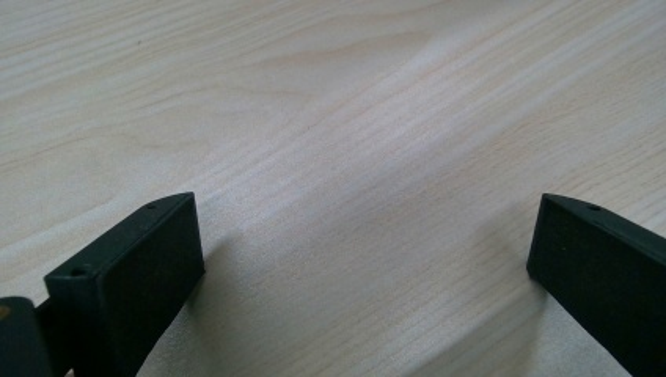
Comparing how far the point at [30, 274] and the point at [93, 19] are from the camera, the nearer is the point at [30, 274].
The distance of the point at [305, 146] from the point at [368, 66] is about 2.2 inches.
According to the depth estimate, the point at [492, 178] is 5.6 inches from the camera.
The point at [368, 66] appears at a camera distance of 6.7 inches.
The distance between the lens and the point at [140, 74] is 6.7 inches.
